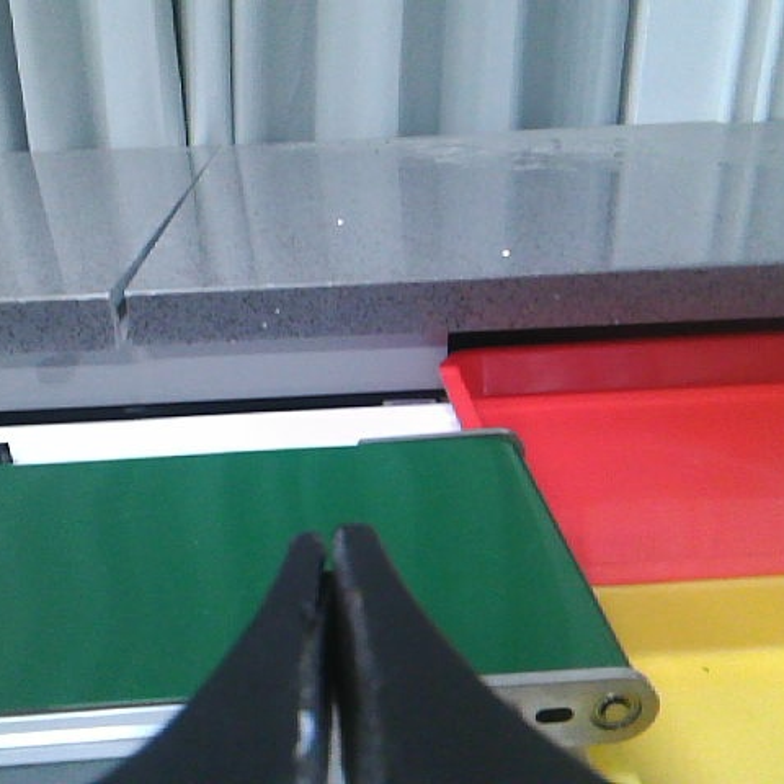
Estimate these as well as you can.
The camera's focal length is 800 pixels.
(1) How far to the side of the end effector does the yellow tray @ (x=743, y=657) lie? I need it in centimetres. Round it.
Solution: 17 cm to the right
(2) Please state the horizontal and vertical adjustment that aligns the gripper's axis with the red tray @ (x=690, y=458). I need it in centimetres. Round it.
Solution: 21 cm to the right, then 14 cm down
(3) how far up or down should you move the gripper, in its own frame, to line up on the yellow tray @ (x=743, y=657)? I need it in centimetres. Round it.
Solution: 15 cm down
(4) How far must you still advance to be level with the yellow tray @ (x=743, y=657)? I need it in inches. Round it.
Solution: 7 in
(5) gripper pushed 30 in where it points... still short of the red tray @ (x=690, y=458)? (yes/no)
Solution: no
